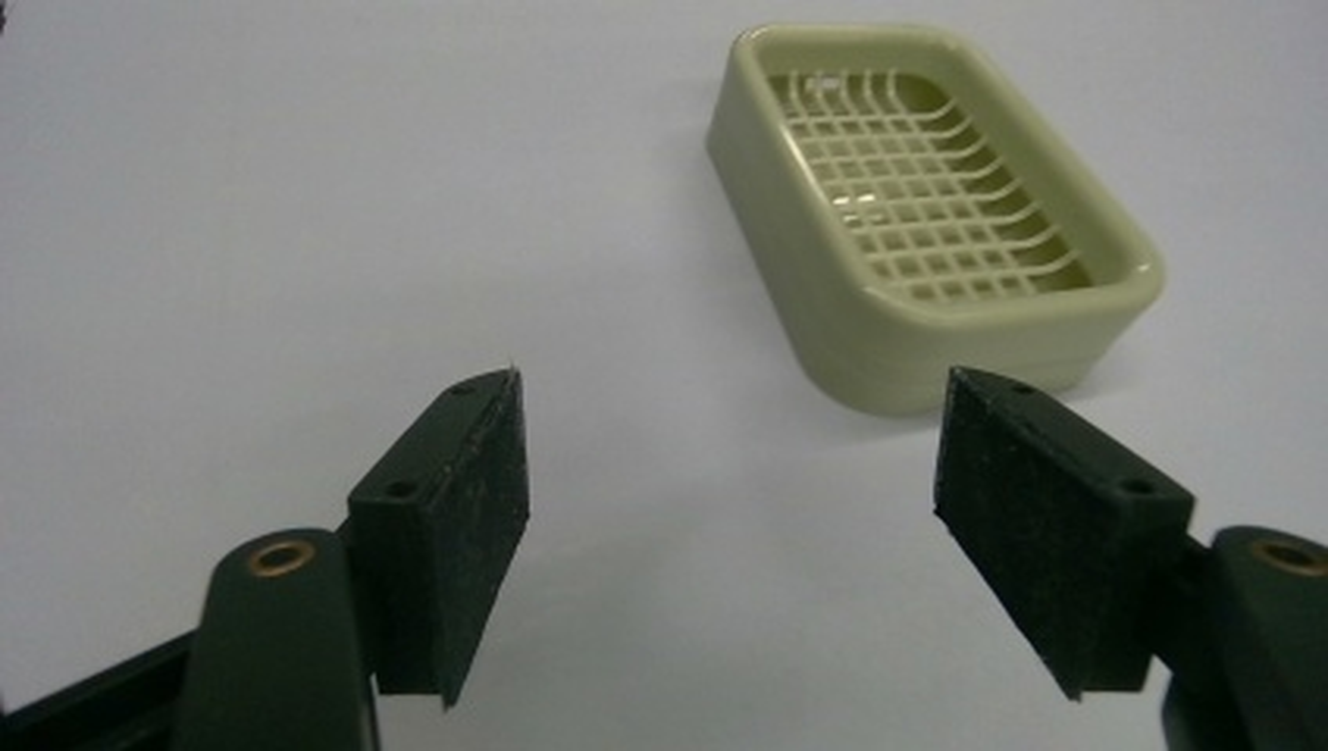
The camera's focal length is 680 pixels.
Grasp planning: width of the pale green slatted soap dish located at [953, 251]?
129 mm
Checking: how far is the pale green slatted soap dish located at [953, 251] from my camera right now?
179 mm
